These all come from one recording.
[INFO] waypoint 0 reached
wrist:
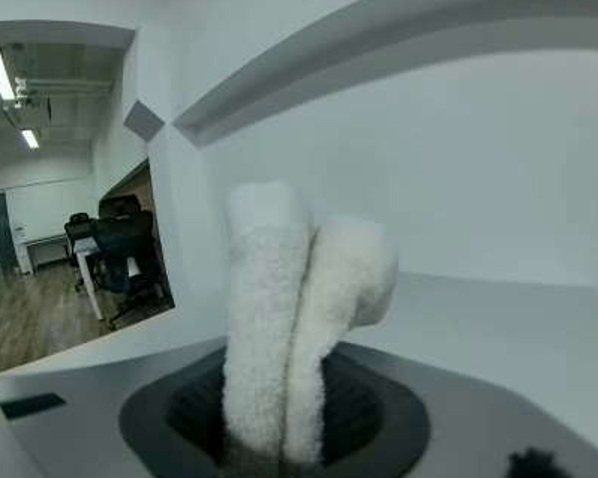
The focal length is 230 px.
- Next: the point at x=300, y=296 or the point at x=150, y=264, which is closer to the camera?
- the point at x=300, y=296
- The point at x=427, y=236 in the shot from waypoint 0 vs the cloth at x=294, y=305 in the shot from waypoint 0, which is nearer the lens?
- the cloth at x=294, y=305 in the shot from waypoint 0
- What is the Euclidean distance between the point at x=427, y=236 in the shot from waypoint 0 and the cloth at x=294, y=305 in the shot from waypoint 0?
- roughly 63.0 cm
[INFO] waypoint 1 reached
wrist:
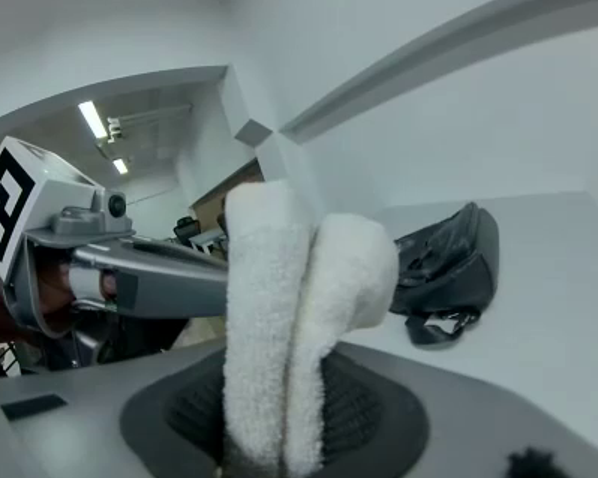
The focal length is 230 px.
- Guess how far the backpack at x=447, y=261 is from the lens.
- roughly 35.4 cm
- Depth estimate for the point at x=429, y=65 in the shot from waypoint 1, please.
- roughly 79.1 cm
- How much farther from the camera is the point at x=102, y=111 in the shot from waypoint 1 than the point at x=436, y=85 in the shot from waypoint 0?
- 202.2 cm
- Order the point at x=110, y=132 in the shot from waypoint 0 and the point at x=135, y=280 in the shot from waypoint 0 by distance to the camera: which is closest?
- the point at x=135, y=280 in the shot from waypoint 0
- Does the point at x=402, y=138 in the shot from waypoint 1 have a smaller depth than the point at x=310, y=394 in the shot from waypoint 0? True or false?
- false
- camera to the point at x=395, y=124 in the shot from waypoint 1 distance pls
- roughly 107.1 cm
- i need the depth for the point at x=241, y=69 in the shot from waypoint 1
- roughly 144.0 cm
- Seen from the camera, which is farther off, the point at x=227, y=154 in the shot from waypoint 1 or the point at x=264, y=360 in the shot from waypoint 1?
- the point at x=227, y=154 in the shot from waypoint 1
